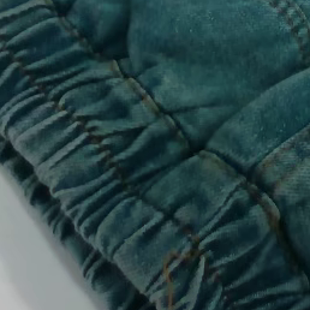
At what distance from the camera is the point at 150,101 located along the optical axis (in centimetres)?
23.1

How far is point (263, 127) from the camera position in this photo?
22.4 centimetres

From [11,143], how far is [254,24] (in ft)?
0.295

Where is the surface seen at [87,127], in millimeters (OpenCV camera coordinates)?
(-20, -8, 221)

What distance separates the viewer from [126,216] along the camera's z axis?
209 millimetres

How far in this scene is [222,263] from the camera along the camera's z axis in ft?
0.666

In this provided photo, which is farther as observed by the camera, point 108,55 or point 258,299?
point 108,55

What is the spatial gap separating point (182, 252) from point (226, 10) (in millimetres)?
90

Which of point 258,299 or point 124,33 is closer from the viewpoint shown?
point 258,299

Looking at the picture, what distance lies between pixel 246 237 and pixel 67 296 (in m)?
0.052

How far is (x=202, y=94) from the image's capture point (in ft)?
0.769

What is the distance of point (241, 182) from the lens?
21.4 centimetres

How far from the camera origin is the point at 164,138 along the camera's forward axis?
22.4 cm

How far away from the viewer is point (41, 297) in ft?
0.678

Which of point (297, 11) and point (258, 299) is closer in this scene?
point (258, 299)

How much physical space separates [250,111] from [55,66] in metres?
0.063

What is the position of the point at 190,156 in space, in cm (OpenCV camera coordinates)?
(1.1, 0.1, 22.4)
